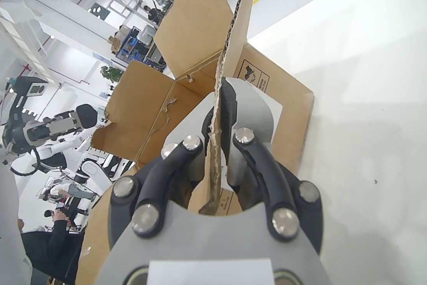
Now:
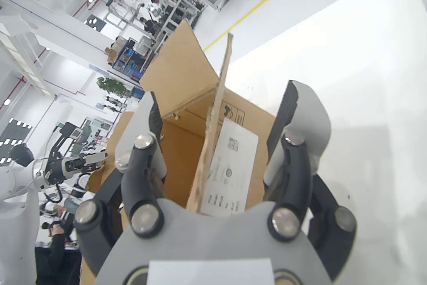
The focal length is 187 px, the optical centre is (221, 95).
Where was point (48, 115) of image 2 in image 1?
[53, 103]
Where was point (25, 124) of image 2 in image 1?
[30, 112]
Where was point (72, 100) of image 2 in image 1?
[76, 89]
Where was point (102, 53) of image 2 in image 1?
[106, 41]
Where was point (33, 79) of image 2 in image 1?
[37, 67]
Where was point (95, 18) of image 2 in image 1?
[99, 7]
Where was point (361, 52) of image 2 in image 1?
[392, 21]
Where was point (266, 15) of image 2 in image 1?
[274, 3]
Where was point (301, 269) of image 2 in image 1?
on the gripper
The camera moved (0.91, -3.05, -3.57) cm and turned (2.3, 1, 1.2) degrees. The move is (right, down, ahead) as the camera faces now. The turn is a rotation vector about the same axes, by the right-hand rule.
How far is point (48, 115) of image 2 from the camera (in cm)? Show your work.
Same point in image 1: (53, 103)
Lens distortion: too large to triangulate
Depth by eye ≈ 527.2 cm
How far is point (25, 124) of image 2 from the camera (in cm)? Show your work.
Same point in image 1: (30, 112)
Lens distortion: too large to triangulate
Depth by eye ≈ 500.0 cm
